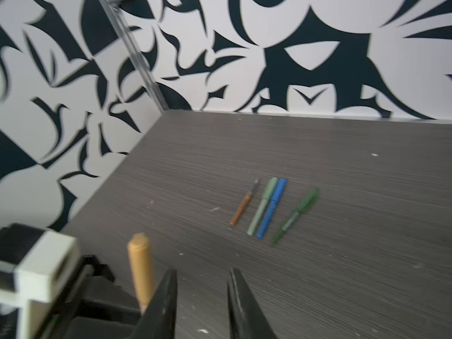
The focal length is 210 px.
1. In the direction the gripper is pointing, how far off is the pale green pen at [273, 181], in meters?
0.339 meters.
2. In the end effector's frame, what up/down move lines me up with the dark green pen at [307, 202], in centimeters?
Down: 17.8 centimeters.
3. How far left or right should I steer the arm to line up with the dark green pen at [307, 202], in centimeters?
Right: 20.8 centimeters.
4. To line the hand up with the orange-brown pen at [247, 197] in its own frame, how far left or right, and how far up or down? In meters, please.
Right: 0.103 meters, down: 0.204 meters.
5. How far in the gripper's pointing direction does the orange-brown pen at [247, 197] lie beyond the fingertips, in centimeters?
32.4 centimeters.
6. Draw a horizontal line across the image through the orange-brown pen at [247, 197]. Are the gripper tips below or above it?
Below.
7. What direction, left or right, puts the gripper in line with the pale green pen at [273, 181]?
Right.
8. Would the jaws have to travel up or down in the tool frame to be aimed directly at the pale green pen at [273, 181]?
Down.
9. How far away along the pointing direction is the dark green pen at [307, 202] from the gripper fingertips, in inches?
10.7 inches.
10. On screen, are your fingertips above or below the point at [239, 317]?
Above.
